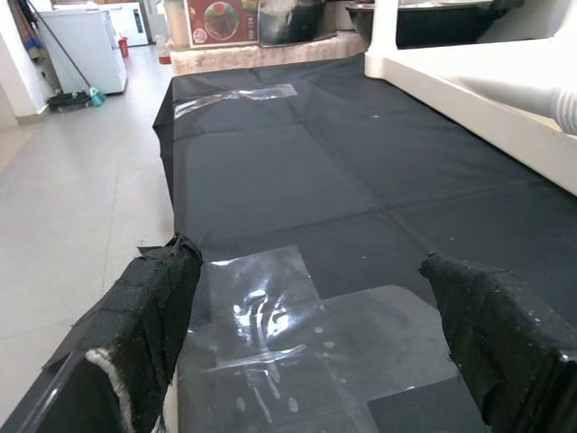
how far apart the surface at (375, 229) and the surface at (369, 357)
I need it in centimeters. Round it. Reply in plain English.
The estimated distance from the surface at (369, 357) to the surface at (375, 229) is 10 cm.
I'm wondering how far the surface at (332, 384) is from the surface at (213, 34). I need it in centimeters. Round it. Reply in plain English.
The distance of the surface at (213, 34) from the surface at (332, 384) is about 95 cm.
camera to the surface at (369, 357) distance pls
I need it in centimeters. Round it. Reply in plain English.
The range from the camera to the surface at (369, 357) is 17 cm.
